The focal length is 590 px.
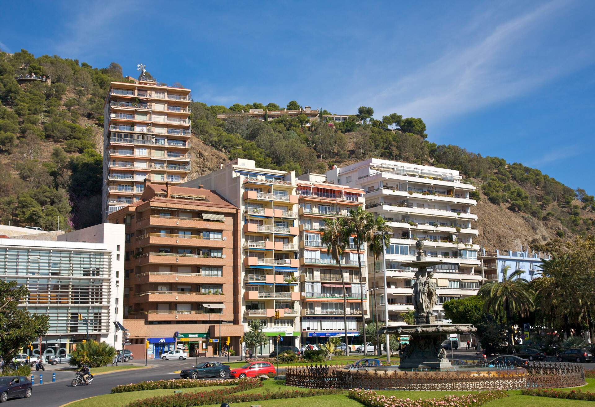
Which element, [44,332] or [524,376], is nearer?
[524,376]

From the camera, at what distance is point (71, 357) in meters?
59.6

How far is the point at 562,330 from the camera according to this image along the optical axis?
70.8 metres

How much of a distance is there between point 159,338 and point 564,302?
48.7 metres

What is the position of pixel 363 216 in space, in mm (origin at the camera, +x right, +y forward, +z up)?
(8741, 78938, -1666)

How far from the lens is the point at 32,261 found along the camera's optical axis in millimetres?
71062

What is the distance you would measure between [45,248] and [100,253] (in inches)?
264

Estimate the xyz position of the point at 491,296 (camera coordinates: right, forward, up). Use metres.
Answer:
(24.16, 74.00, -11.51)

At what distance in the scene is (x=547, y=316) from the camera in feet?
235

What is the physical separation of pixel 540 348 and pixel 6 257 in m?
61.6

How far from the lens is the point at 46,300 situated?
7100cm

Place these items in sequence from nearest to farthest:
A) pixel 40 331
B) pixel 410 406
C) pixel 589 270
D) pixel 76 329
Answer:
pixel 410 406, pixel 40 331, pixel 589 270, pixel 76 329

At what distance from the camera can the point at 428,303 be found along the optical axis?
1460 inches

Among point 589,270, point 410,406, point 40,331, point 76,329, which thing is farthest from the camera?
point 76,329

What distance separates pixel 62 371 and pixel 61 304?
16.3 meters

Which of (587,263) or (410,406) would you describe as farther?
(587,263)

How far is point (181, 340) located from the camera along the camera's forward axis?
7856 cm

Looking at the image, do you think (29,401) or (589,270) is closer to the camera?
(29,401)

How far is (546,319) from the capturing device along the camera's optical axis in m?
72.1

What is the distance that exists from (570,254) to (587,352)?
12303 mm

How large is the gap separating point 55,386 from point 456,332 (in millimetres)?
29632

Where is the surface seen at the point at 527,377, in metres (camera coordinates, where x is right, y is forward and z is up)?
(12.25, 31.66, -9.23)

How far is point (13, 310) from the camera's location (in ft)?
159
